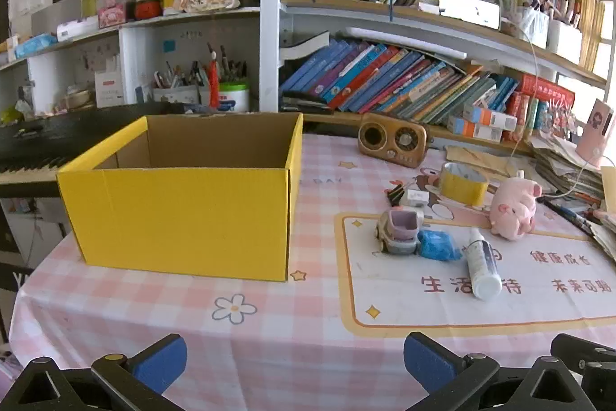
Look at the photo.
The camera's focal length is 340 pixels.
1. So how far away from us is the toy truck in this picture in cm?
35.2 cm
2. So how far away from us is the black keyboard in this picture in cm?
62.5 cm
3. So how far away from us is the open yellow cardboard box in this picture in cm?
28.6 cm
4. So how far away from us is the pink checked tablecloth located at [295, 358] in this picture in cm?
27.8 cm
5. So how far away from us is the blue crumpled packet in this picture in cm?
36.1 cm
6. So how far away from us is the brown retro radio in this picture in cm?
58.5 cm
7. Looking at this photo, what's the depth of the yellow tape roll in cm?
48.5 cm
